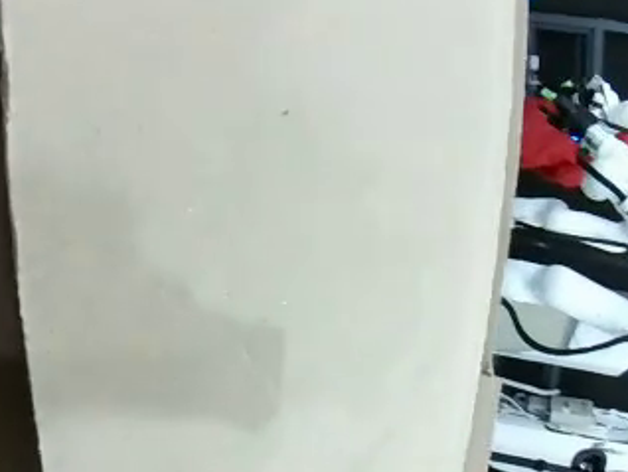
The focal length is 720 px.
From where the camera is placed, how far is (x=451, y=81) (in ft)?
0.539

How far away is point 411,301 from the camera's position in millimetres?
172

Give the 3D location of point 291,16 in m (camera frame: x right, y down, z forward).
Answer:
(-0.004, -0.042, 0.133)

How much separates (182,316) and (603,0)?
14.843 feet

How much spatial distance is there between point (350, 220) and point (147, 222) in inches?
1.87

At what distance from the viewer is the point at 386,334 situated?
16.9cm

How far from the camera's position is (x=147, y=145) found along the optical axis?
120 mm

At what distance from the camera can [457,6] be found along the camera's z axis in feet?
0.528

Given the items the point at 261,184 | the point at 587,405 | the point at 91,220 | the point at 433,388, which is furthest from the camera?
the point at 587,405

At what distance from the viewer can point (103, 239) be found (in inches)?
4.69

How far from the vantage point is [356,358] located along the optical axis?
6.48 inches

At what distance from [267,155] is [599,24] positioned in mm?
4478

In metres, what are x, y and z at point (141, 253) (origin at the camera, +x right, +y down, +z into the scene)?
(-0.030, 0.003, 0.124)

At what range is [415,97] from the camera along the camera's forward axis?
0.519 ft

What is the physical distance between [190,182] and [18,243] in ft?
0.108

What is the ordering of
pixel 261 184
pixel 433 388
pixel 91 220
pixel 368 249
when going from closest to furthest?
pixel 91 220
pixel 261 184
pixel 368 249
pixel 433 388

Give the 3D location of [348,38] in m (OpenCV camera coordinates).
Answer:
(0.008, -0.040, 0.142)

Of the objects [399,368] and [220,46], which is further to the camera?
[399,368]

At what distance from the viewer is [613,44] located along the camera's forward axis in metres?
4.062

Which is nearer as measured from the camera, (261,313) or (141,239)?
(141,239)

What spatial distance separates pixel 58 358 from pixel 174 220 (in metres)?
0.032

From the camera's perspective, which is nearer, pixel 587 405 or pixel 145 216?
pixel 145 216

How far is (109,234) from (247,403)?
0.050 meters
